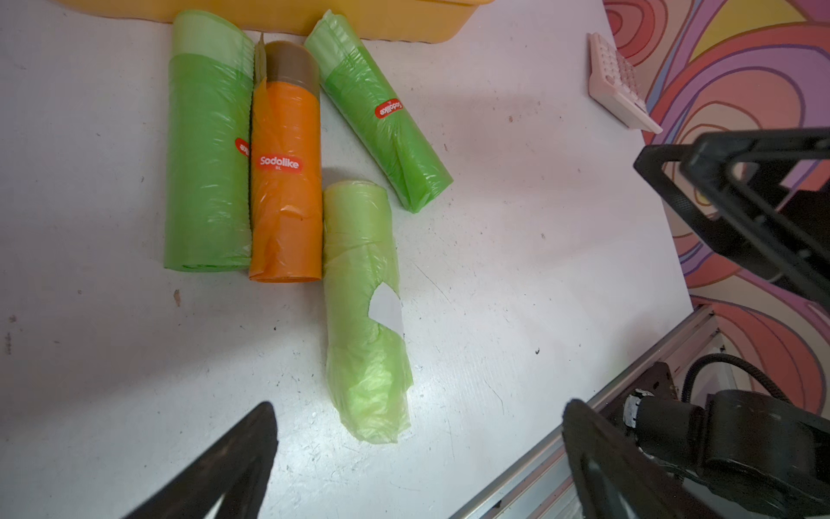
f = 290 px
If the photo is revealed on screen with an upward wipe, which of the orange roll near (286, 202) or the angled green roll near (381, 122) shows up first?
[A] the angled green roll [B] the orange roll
[B]
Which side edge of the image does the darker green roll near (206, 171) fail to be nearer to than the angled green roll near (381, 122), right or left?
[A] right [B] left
[A]
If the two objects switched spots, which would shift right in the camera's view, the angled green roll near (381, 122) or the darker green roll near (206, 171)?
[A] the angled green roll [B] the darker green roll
[B]
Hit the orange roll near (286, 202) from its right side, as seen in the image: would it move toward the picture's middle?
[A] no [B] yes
[A]
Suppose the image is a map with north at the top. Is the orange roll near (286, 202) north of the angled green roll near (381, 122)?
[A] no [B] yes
[A]
